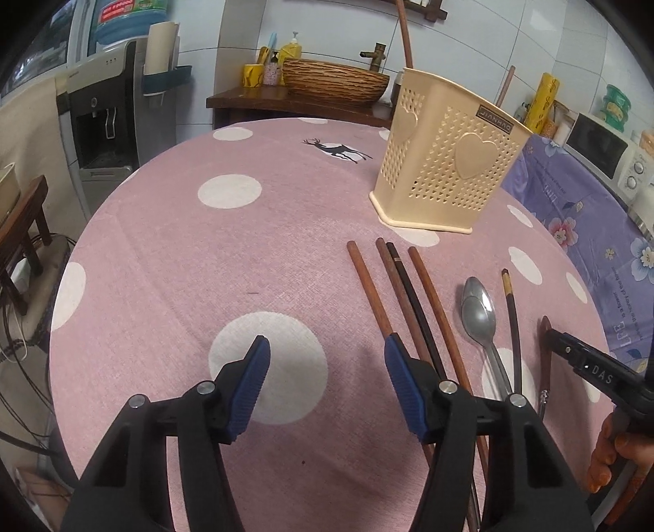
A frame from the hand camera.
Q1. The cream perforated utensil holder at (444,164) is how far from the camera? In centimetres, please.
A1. That's 19.6 centimetres.

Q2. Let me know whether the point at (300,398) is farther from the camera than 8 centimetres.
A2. Yes

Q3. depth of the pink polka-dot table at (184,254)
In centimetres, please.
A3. 17.2 centimetres from the camera.

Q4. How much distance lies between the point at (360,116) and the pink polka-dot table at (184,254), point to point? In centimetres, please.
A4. Around 69.0 centimetres, point to point.

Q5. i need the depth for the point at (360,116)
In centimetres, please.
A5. Estimated at 64.2 centimetres.

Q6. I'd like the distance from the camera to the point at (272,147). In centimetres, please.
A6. Depth: 33.0 centimetres.

